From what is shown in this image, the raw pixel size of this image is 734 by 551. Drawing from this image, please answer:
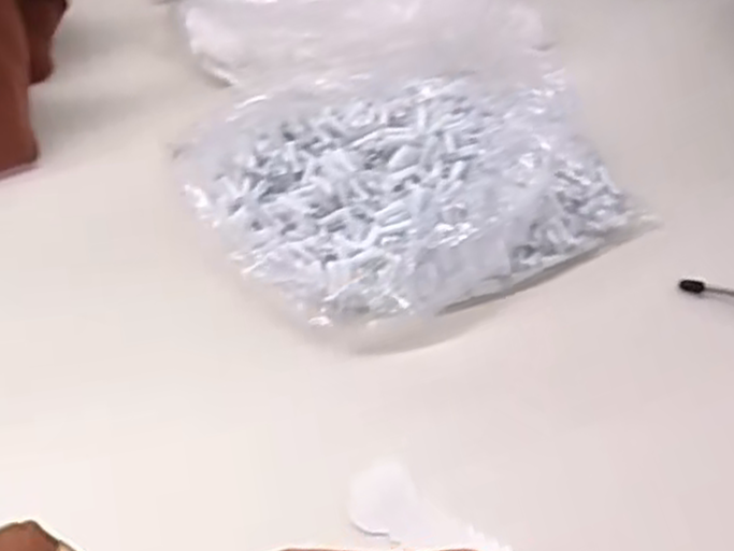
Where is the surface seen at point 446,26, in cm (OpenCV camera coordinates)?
(7.5, -23.5, 81.0)

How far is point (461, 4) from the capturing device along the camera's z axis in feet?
2.631

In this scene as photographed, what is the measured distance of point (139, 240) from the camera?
2.781 feet

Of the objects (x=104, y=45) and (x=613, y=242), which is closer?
(x=613, y=242)

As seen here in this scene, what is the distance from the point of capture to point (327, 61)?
29.85 inches

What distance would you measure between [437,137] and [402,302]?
151mm

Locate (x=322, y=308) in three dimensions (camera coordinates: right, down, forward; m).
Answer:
(-0.032, 0.024, 0.627)

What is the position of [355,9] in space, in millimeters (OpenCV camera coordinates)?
(-11, -240, 772)

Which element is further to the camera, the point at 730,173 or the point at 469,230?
the point at 730,173

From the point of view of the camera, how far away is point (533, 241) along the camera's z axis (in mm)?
662

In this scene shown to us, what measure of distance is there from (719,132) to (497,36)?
0.757 ft

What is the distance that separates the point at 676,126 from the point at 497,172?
0.959ft

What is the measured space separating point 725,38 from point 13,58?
0.667 m

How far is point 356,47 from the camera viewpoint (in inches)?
29.70

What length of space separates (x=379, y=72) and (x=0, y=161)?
35.7 cm

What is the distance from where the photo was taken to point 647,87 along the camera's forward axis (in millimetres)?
874

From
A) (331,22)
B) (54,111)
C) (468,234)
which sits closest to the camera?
(468,234)

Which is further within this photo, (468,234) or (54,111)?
(54,111)

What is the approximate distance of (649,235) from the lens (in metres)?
0.673

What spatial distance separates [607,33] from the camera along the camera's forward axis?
0.925 meters

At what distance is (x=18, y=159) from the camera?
0.793 metres

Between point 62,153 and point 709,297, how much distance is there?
23.53 inches

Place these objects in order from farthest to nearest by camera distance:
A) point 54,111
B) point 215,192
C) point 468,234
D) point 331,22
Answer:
point 54,111
point 331,22
point 215,192
point 468,234
